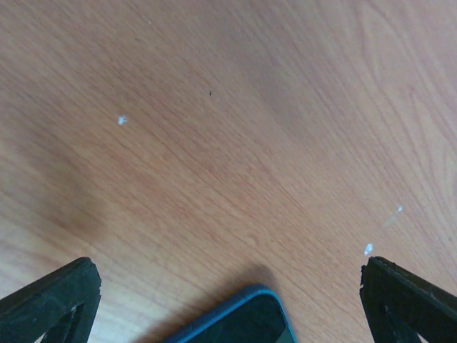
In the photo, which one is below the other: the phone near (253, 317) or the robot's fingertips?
the phone near (253, 317)
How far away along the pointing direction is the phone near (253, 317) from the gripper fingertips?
2.2 cm
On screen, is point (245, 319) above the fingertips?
no
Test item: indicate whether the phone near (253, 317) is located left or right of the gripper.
right
